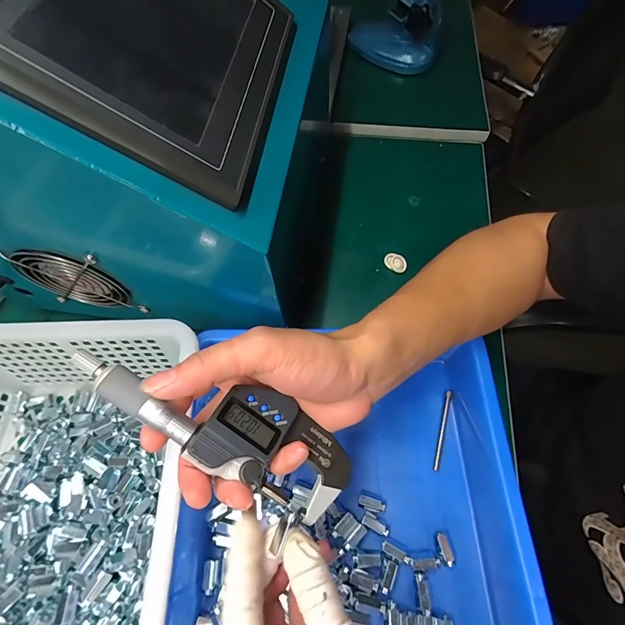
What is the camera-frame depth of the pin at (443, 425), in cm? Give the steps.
Edges: (449, 390), (435, 471)
True span across the line of sight ~ 7.5 cm
Apparent span = sqrt((449 - 435)**2 + (471 - 390)**2) = 82 px
Focal length ~ 350 px
Depth = focal length * true span / apparent span = 350 * 7.5 / 82 = 32.0 cm
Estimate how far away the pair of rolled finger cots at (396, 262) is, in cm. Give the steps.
Edges: (383, 263), (407, 263)
True span across the line of sight ~ 2.7 cm
Apparent span = 407 - 383 = 24 px
Depth = focal length * true span / apparent span = 350 * 2.7 / 24 = 39.4 cm
